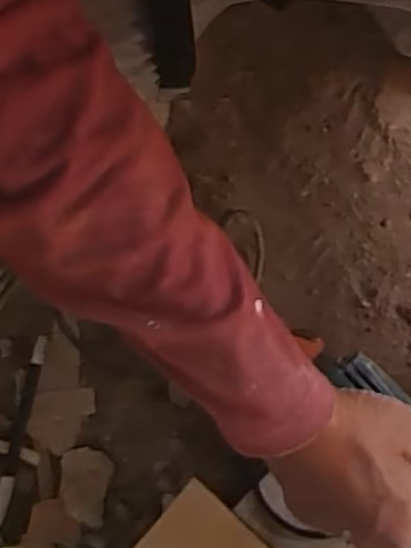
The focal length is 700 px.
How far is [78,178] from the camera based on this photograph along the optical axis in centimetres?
30.0

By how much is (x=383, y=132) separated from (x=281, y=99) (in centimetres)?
9.8

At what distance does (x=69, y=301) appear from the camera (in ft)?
1.121

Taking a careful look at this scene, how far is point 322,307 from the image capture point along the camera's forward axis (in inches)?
23.22

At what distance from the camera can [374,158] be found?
592mm

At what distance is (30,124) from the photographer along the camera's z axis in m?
0.294

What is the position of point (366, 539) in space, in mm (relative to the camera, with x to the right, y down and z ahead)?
(88, 142, 386)

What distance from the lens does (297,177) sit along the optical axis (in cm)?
60.4

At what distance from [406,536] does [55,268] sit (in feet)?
0.749

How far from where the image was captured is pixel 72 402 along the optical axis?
0.598 meters

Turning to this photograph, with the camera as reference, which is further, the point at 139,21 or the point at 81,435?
the point at 81,435

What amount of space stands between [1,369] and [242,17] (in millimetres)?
381

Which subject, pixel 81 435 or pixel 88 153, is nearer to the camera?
pixel 88 153

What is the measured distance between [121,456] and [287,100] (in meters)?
0.338

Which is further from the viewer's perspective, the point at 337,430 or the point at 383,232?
the point at 383,232

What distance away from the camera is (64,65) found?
0.303m

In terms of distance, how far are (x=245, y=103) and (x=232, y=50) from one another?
0.184 ft

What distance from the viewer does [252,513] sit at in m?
0.550

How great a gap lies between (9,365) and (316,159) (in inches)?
12.30

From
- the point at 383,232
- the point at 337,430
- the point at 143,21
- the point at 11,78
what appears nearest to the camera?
the point at 11,78

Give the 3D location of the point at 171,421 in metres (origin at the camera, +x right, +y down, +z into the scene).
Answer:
(-0.028, 0.121, 0.597)

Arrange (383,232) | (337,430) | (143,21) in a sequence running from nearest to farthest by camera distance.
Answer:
(337,430), (143,21), (383,232)

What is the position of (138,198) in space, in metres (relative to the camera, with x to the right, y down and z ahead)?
(-0.030, -0.034, 0.313)
